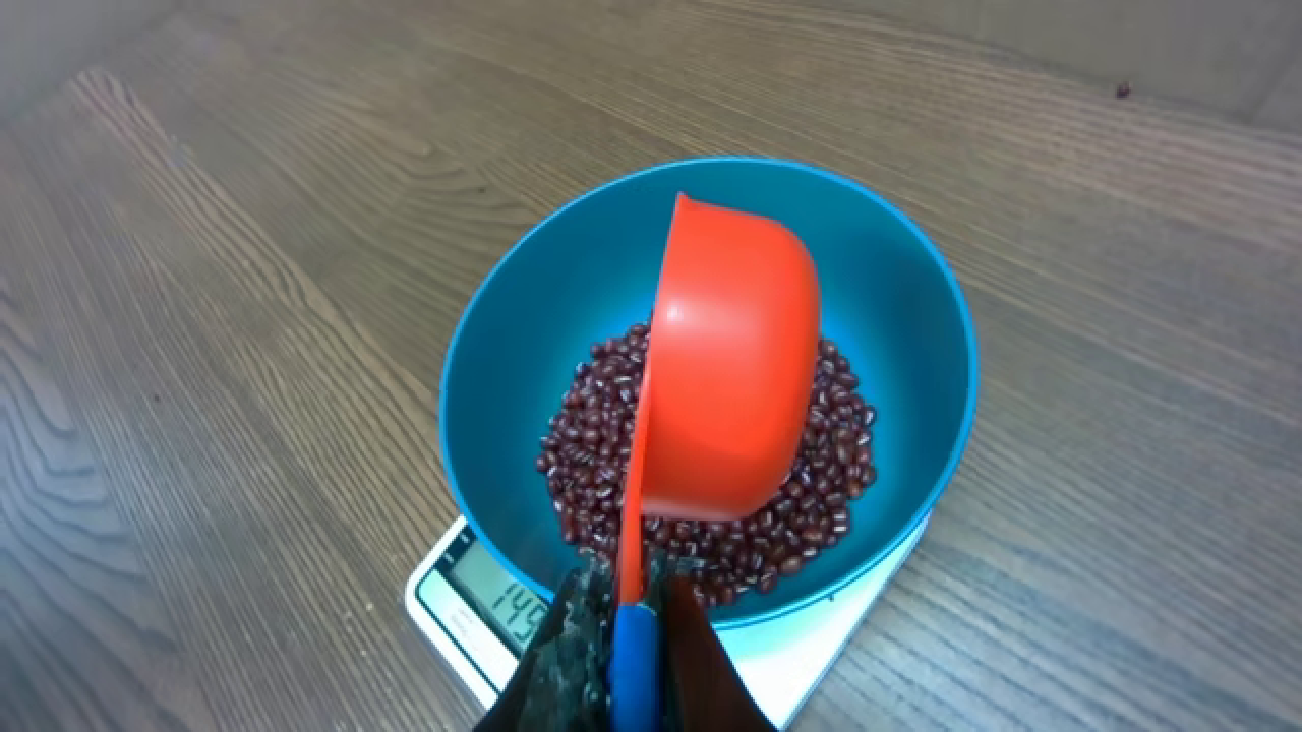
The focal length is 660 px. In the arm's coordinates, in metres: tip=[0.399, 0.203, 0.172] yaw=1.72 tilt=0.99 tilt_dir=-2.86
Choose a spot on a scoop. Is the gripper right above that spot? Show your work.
Scoop: at (725, 367)
Spot straight below the gripper: (741, 702)
Gap right in the image ≈ 0.014 m (as if seen from straight overhead; perspective puts the point's pixel left of the landing spot)
Gap up in the image ≈ 0.038 m
Image right, in the arm's axes = (cos(yaw), sin(yaw)) = (cos(1.72), sin(1.72)) = (-0.149, 0.989)
Image up, in the arm's axes = (-sin(yaw), cos(yaw)) = (-0.989, -0.149)
Move = gap right * image right + gap up * image up = 0.014 * (-0.149, 0.989) + 0.038 * (-0.989, -0.149) = (-0.040, 0.008) m
Goal = tip + move = (0.399, 0.203) + (-0.040, 0.008) = (0.359, 0.211) m
Distance to move = sqrt((-0.040)^2 + 0.008^2) = 0.041 m
Lined up (within 0.02 m)? 0.041 >= 0.02, so no
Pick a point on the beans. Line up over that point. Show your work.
Beans: at (590, 440)
Spot straight below the gripper: (741, 702)
Gap right in the image ≈ -0.047 m
Gap up in the image ≈ 0.085 m
Image right, in the arm's axes = (cos(yaw), sin(yaw)) = (cos(1.72), sin(1.72)) = (-0.149, 0.989)
Image up, in the arm's axes = (-sin(yaw), cos(yaw)) = (-0.989, -0.149)
Move = gap right * image right + gap up * image up = -0.047 * (-0.149, 0.989) + 0.085 * (-0.989, -0.149) = (-0.077, -0.059) m
Goal = tip + move = (0.399, 0.203) + (-0.077, -0.059) = (0.322, 0.144) m
Distance to move = sqrt((-0.077)^2 + (-0.059)^2) = 0.097 m
Lined up to begin with (within 0.02 m)? 0.097 >= 0.02, so no
